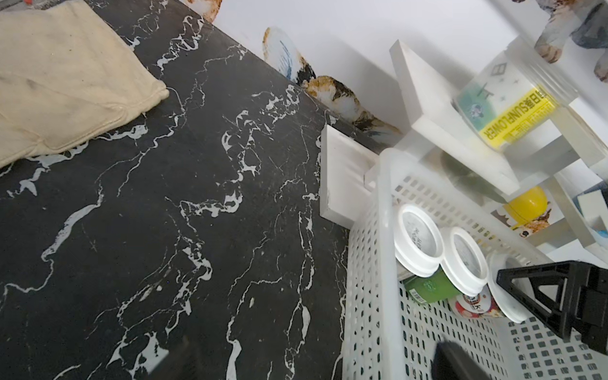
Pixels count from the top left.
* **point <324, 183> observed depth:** 15.9 in
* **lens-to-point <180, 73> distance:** 14.9 in
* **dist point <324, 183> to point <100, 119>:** 9.4 in
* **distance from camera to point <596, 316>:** 11.0 in
